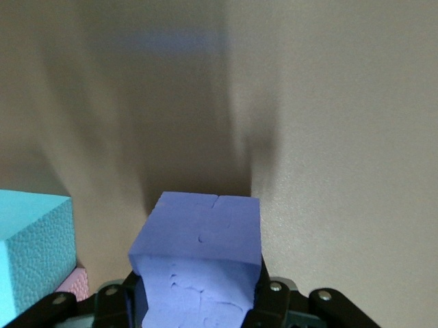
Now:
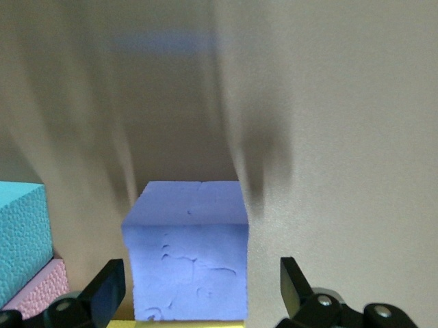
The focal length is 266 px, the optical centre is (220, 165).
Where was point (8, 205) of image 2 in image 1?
[41, 218]
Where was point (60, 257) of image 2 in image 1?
[83, 266]
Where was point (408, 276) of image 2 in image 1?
[424, 298]
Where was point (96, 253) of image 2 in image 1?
[118, 264]
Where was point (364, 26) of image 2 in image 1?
[389, 55]
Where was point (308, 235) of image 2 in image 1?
[326, 254]
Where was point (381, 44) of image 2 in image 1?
[406, 72]
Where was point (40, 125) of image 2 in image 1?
[70, 141]
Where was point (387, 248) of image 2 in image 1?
[403, 270]
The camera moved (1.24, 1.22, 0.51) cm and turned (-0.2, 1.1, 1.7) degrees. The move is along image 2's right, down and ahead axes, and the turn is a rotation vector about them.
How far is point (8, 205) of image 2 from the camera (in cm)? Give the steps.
In image 1: (41, 218)
Lens distortion: small
With the camera's turn undone = (41, 218) rotated by (0.2, -1.1, -1.7) degrees = (35, 223)
Shift in x = 35 - 8 = 27 px
Pixels from centre = 35 - 220 = -185 px
Depth = (focal length * move right - pixels from centre * move ahead) / shift = (266 * 1.24 - (-185) * 0.51) / 27 = (329.84 - (-94.35)) / 27 = 424.19 / 27 = 15.7 cm
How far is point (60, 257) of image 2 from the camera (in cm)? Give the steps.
In image 1: (83, 266)
Lens distortion: small
With the camera's turn undone = (83, 266) rotated by (0.2, -1.1, -1.7) degrees = (80, 270)
Shift in x = 80 - 60 = 20 px
Pixels from centre = 80 - 220 = -140 px
Depth = (focal length * move right - pixels from centre * move ahead) / shift = (266 * 1.24 - (-140) * 0.51) / 20 = (329.84 - (-71.4)) / 20 = 401.24 / 20 = 20.1 cm
